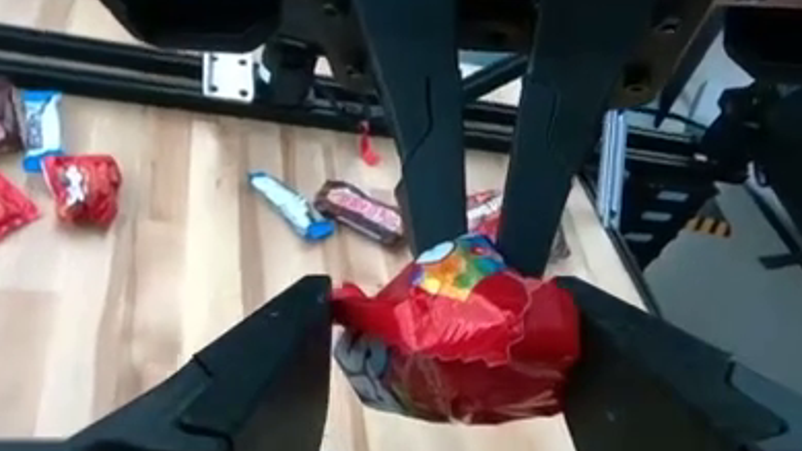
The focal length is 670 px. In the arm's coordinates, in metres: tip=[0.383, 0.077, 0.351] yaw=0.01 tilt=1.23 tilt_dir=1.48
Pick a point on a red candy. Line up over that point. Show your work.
Red candy: at (462, 340)
Spot straight below the gripper: (443, 303)
Error right in the picture ≈ 0.000 m
Error up in the picture ≈ -0.013 m
Picture right, in the arm's axes = (cos(yaw), sin(yaw)) = (cos(0.01), sin(0.01)) = (1.000, 0.010)
Picture up, in the arm's axes = (-sin(yaw), cos(yaw)) = (-0.010, 1.000)
Move = error right × picture right + error up × picture up = 0.000 × (1.000, 0.010) + (-0.013) × (-0.010, 1.000) = (0.000, -0.013) m
New position = tip + move = (0.383, 0.077) + (0.000, -0.013) = (0.383, 0.064) m
Length of the move = √(0.000² + (-0.013)²) = 0.013 m
Lined up to begin with (within 0.02 m)? 0.013 < 0.02, so yes
